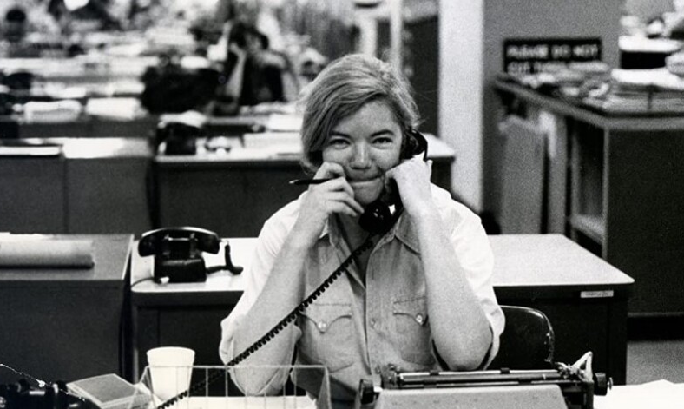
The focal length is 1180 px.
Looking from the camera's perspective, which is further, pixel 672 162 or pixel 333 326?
pixel 672 162

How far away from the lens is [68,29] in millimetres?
10360

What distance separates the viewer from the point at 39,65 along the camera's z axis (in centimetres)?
910

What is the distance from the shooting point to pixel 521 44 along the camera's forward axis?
7.53m

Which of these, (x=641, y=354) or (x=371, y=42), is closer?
(x=641, y=354)

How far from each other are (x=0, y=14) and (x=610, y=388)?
8.83 m

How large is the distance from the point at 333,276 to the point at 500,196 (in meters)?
5.34

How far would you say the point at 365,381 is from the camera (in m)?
1.82

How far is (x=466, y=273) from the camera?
7.69 feet

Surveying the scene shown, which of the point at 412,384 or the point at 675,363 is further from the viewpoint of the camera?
the point at 675,363

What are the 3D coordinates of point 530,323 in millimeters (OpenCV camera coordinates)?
(406, 255, 2522)

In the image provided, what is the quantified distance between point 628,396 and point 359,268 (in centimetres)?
59

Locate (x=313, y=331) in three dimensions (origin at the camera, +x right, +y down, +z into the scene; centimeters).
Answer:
(-6, 25, 231)

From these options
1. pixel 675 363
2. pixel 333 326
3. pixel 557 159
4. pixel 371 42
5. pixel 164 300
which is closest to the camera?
pixel 333 326

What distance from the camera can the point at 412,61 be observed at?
9.14m

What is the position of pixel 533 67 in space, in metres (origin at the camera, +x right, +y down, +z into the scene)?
(1.23, -0.88, 7.55)

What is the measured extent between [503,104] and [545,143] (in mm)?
1299

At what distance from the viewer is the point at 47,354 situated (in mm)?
3342

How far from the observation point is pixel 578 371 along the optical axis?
1845mm

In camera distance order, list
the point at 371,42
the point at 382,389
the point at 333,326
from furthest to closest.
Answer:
the point at 371,42 > the point at 333,326 > the point at 382,389

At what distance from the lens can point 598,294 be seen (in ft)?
10.7

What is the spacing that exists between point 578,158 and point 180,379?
4.08m

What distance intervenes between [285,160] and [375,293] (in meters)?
3.06
